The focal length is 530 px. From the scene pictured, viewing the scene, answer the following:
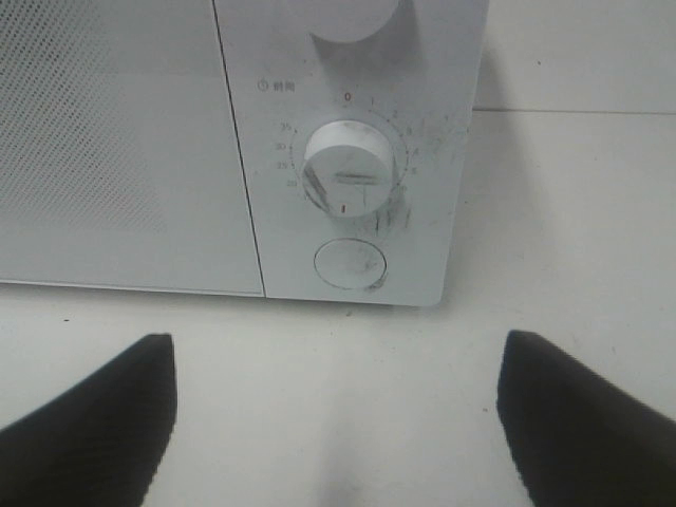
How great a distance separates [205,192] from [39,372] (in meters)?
0.133

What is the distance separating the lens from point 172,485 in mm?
228

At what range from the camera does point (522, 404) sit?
0.109 metres

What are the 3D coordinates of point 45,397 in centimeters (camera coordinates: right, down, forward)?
(-14.4, 8.1, 26.2)

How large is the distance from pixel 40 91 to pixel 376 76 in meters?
0.136

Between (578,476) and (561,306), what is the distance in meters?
0.230

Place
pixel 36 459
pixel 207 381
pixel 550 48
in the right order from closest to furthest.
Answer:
pixel 36 459 → pixel 207 381 → pixel 550 48

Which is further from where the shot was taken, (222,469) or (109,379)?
(222,469)

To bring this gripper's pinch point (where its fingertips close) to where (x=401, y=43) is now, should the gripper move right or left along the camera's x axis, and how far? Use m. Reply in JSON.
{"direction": "right", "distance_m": 0.022}

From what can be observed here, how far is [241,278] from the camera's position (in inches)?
10.98

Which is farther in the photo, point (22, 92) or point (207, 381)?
point (207, 381)

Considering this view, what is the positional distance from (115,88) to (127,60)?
0.014 m

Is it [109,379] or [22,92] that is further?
[22,92]

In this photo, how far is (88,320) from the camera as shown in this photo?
299 mm

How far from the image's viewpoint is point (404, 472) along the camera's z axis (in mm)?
230

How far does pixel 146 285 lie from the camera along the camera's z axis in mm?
293

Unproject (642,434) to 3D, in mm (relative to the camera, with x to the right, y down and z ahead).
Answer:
(44, 29, 76)

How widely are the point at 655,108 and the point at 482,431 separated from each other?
0.383 metres

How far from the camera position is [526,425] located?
10.7 centimetres

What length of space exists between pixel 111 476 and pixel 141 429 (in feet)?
0.039

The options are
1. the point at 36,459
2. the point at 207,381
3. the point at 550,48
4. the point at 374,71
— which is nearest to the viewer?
the point at 36,459

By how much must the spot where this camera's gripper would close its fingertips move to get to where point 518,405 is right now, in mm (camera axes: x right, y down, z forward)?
(37, 5, -9)

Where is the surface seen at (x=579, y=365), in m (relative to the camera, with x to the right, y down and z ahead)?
(0.044, 0.025, 0.098)

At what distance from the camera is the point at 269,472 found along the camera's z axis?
23.1 cm

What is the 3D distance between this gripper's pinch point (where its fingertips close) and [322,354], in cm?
16.2

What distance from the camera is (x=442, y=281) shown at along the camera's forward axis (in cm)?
26.6

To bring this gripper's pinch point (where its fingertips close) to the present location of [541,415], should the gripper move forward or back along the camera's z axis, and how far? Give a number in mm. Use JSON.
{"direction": "back", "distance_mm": 19}
